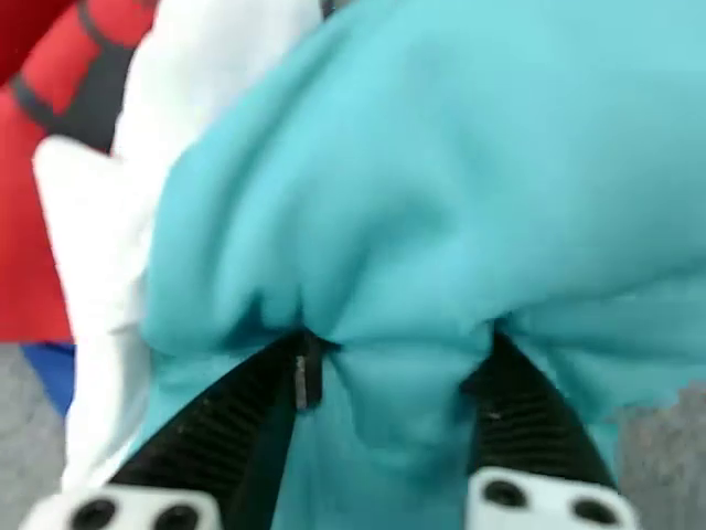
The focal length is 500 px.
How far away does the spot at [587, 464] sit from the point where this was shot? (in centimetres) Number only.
8.3
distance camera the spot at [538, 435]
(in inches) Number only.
3.5
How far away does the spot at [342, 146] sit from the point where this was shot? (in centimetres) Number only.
10.4
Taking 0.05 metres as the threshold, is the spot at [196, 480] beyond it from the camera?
yep
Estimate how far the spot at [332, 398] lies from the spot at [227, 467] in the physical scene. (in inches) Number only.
1.6
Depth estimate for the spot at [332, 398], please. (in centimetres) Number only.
12.1
